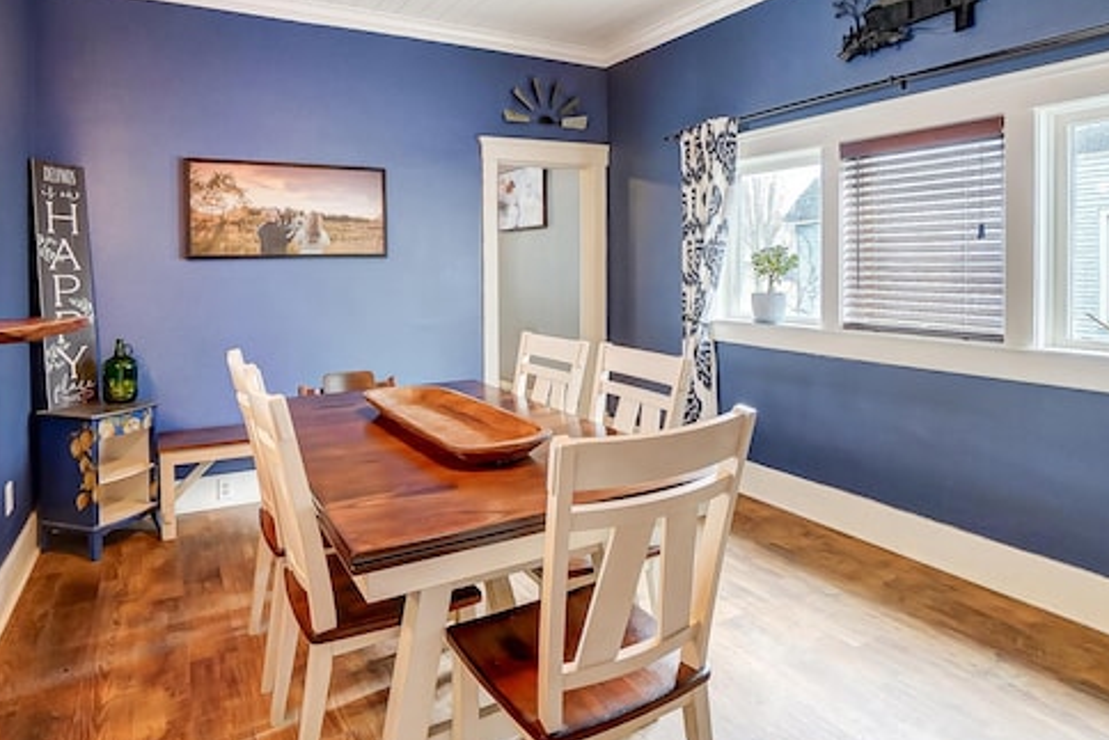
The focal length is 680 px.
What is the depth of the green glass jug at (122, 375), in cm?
325.2
